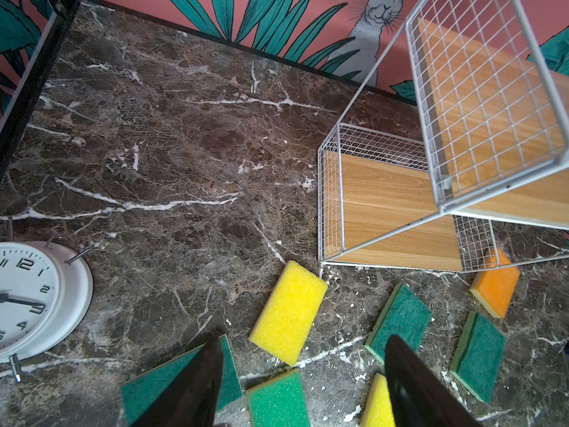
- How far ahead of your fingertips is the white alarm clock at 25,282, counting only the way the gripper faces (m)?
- I'd say 0.131 m.
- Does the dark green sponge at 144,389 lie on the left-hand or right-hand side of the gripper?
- left
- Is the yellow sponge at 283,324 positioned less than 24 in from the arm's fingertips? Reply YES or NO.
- YES.
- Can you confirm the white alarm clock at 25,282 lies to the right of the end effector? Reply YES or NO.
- NO.
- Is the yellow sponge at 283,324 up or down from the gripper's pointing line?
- In the tool frame, pointing straight at the yellow sponge at 283,324 requires the gripper to move down.
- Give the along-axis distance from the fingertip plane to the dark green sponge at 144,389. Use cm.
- Around 9.8 cm to go.
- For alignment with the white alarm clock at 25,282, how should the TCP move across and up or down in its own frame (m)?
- Go 0.277 m to the left and 0.084 m down.
